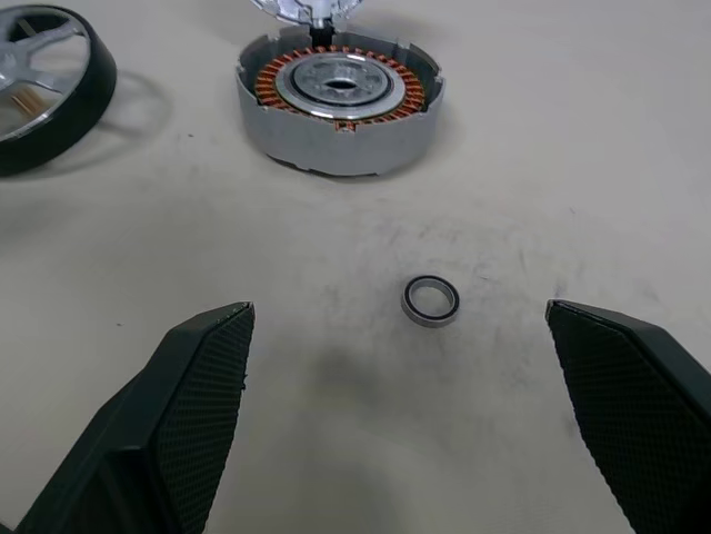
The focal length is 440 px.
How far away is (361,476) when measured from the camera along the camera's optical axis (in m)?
0.116

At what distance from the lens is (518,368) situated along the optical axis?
0.139 meters

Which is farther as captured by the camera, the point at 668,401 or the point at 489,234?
the point at 489,234

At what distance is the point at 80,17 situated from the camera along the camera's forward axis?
18.3cm

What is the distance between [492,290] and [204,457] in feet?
0.382

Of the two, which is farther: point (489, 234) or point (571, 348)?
point (489, 234)

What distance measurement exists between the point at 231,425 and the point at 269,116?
5.10 inches

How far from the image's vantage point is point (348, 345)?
0.141 m

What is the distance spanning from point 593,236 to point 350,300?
0.339 feet

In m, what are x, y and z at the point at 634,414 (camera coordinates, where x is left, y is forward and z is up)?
(-0.047, 0.072, -0.024)

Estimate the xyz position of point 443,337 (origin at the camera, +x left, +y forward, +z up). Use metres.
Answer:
(-0.031, 0.145, -0.023)

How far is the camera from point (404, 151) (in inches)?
7.46

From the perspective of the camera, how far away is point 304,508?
0.107 m

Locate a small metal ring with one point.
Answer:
(432, 300)

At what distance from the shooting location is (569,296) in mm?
157

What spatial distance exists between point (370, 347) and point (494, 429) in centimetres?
4.4

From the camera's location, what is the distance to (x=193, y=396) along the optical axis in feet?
0.224
